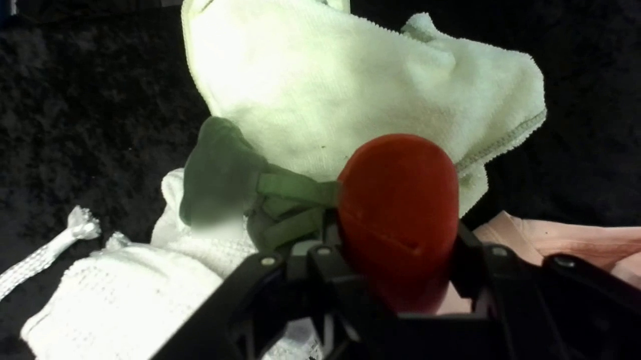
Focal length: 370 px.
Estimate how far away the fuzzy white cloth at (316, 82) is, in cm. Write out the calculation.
Physical size ~ 22.2 cm
Endpoints: (186, 51), (528, 135)
Size in the image = sqrt((528 - 186)**2 + (135 - 51)**2) = 352 px
Depth = focal length * physical size / size in the image = 370 * 22.2 / 352 = 23.3 cm
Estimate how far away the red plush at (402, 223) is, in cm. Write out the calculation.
Physical size ~ 4.7 cm
Endpoints: (339, 222), (457, 224)
Size in the image = sqrt((457 - 339)**2 + (224 - 222)**2) = 118 px
Depth = focal length * physical size / size in the image = 370 * 4.7 / 118 = 14.7 cm
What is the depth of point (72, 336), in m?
0.20
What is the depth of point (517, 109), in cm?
20.3
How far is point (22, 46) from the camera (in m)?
0.28
